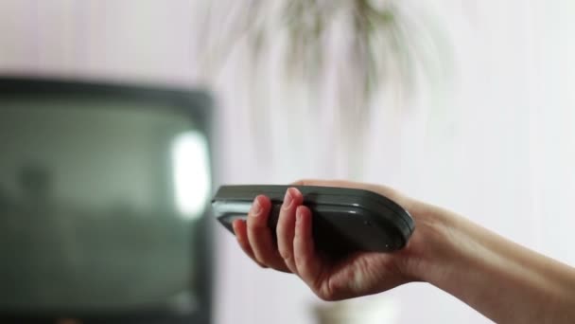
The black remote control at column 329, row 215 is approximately 0.049 m in width.
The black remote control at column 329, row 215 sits 0.735 m from the camera.
